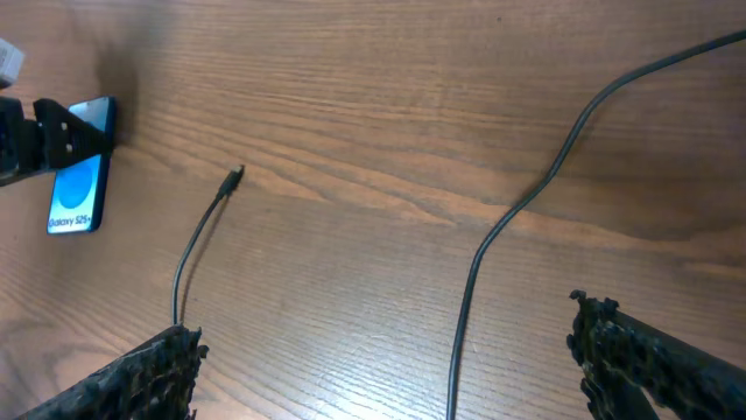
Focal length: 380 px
The forward offset of the phone at [76, 208] from the gripper's fingertips along the approach axis is two hundred ninety-one millimetres.
To grasp the phone at [76, 208], the jaws have to slide left.
